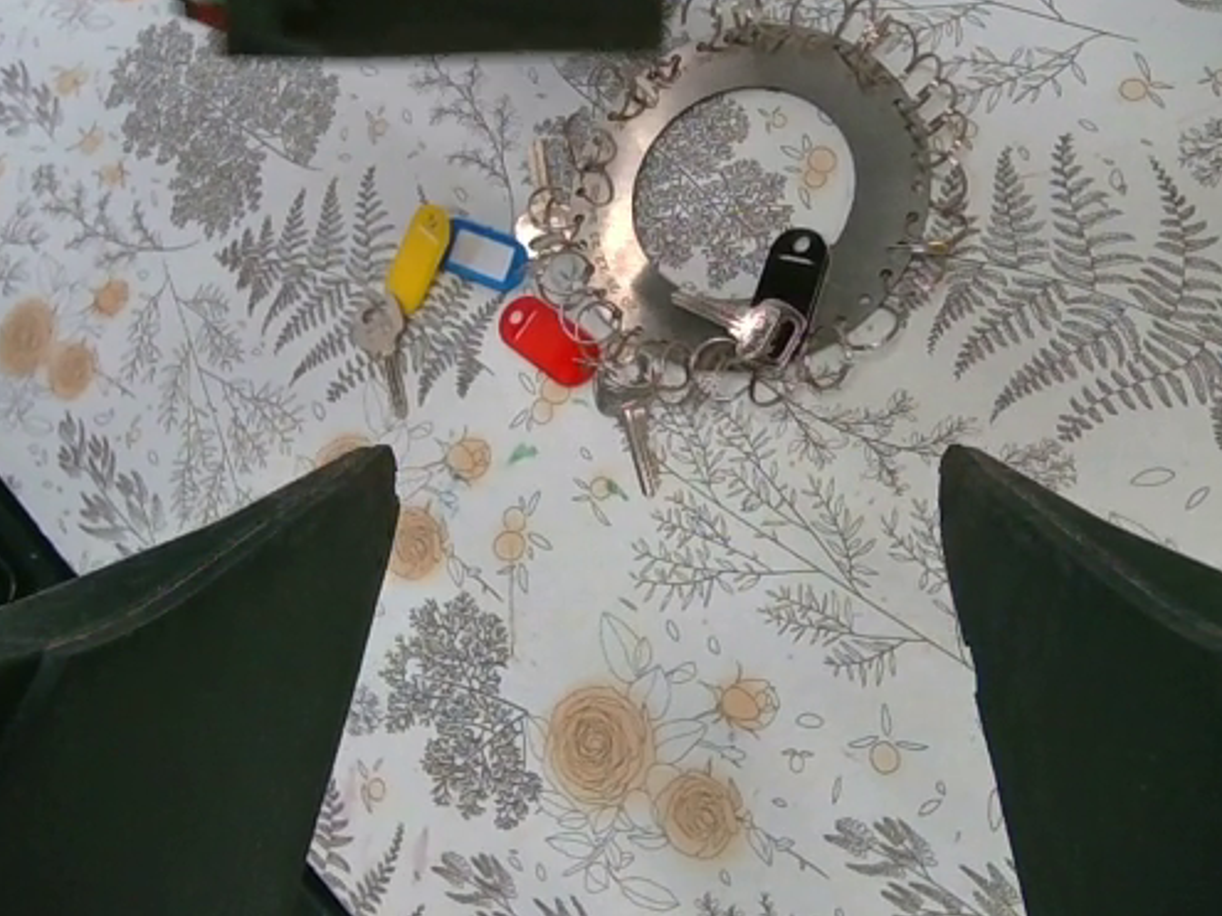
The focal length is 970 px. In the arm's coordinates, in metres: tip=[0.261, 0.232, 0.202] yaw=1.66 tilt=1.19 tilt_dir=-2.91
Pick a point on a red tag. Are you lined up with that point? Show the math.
Red tag: at (532, 327)
Going straight down, the gripper lands at: (863, 556)
Error right in the picture ≈ -0.123 m
Error up in the picture ≈ 0.090 m
Picture right, in the arm's axes = (cos(yaw), sin(yaw)) = (cos(1.66), sin(1.66)) = (-0.089, 0.996)
Picture up, in the arm's axes = (-sin(yaw), cos(yaw)) = (-0.996, -0.089)
Move = error right * picture right + error up * picture up = -0.123 * (-0.089, 0.996) + 0.090 * (-0.996, -0.089) = (-0.079, -0.131) m
New position = tip + move = (0.261, 0.232) + (-0.079, -0.131) = (0.182, 0.101) m
Length of the move = sqrt((-0.079)^2 + (-0.131)^2) = 0.153 m
Lined up (within 0.02 m)? 0.153 >= 0.02, so no
